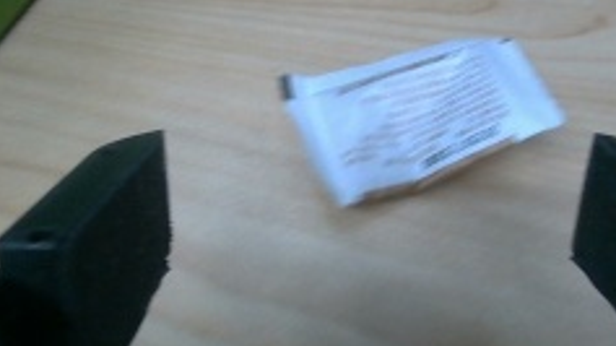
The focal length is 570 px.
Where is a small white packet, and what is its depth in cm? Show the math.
Pixel: (398, 118)
Endpoints: (304, 144), (541, 82)
Apparent size = sqrt((541 - 304)^2 + (144 - 82)^2) = 245 px
Physical size ≈ 6.5 cm
Distance = focal length * physical size / apparent size = 570 * 6.5 / 245 = 15.1 cm
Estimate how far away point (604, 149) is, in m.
0.089
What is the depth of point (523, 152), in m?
0.151
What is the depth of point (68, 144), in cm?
16.7
